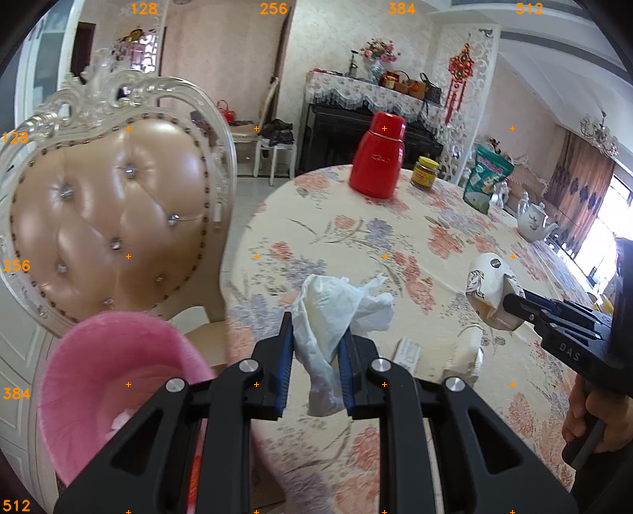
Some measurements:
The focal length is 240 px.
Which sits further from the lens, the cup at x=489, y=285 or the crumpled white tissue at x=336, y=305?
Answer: Of the crumpled white tissue at x=336, y=305 and the cup at x=489, y=285, the one with the larger depth is the cup.
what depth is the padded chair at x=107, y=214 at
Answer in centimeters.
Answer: The padded chair at x=107, y=214 sits 28.3cm from the camera.
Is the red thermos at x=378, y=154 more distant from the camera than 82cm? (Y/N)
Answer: N
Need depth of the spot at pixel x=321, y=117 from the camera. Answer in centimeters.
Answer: From where the picture was taken, the spot at pixel x=321, y=117 is about 193.4cm away.
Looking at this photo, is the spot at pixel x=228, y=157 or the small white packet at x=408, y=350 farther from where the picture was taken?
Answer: Checking the spot at pixel x=228, y=157 against the small white packet at x=408, y=350, the farther from the camera turns out to be the spot at pixel x=228, y=157.
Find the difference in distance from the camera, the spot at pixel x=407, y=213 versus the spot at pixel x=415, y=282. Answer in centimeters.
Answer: The depth of the spot at pixel x=407, y=213 exceeds that of the spot at pixel x=415, y=282 by 21.3cm.
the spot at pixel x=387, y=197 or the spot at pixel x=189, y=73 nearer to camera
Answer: Depth-wise, of the spot at pixel x=387, y=197 and the spot at pixel x=189, y=73, the nearer is the spot at pixel x=387, y=197.
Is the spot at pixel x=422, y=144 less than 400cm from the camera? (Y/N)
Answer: Y
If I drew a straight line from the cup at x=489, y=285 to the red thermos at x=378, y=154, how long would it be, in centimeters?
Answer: The cup at x=489, y=285 and the red thermos at x=378, y=154 sit about 49.2cm from each other.
